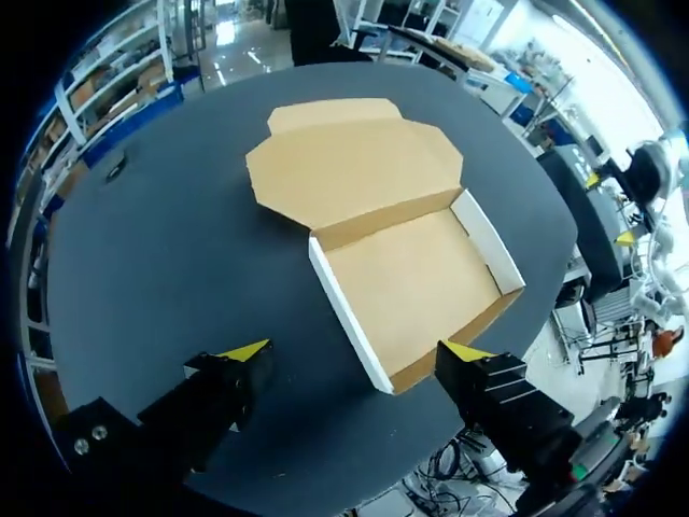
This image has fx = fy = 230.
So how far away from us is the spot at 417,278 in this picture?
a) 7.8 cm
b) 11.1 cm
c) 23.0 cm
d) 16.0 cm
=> c
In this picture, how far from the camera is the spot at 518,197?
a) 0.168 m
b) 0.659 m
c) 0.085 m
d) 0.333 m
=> d
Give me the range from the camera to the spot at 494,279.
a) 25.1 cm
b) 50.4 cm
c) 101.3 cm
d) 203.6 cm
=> a
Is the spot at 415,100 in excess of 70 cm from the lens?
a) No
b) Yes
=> a
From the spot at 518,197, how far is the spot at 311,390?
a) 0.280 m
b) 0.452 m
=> b
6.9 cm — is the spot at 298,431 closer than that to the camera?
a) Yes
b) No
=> b
